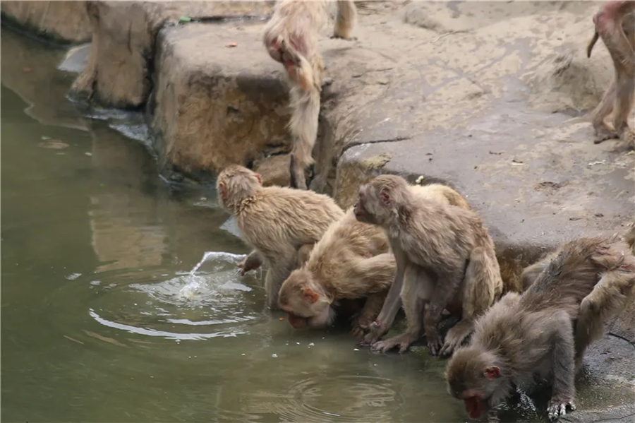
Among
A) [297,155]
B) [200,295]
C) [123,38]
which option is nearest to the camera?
[200,295]

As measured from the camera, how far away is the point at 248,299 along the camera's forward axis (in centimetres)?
1511

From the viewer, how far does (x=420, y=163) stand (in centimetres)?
1534

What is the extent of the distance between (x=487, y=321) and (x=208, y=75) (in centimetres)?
1031

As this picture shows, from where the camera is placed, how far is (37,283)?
15469 millimetres

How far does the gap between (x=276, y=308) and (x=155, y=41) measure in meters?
9.78

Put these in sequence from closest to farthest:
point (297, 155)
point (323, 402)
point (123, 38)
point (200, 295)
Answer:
point (323, 402)
point (200, 295)
point (297, 155)
point (123, 38)

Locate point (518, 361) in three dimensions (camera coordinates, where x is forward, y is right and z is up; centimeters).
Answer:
(1016, 111, -83)

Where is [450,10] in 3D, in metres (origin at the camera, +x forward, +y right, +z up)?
(21.20, 1.54, 2.33)

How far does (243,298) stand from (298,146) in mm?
3293

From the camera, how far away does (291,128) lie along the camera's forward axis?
60.0 ft

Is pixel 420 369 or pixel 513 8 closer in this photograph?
pixel 420 369

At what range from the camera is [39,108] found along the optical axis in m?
26.6

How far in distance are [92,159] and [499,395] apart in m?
13.1

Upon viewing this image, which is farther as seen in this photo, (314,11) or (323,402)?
(314,11)

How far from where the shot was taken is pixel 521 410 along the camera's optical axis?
10.5 meters

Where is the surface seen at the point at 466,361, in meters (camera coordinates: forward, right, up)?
(10.04, 0.82, -0.82)

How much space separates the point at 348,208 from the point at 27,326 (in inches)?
125

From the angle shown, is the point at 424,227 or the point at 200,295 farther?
the point at 200,295

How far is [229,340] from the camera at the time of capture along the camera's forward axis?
523 inches

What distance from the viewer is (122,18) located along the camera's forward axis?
24.4m

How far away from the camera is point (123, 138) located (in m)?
24.2

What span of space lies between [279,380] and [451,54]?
26.9ft
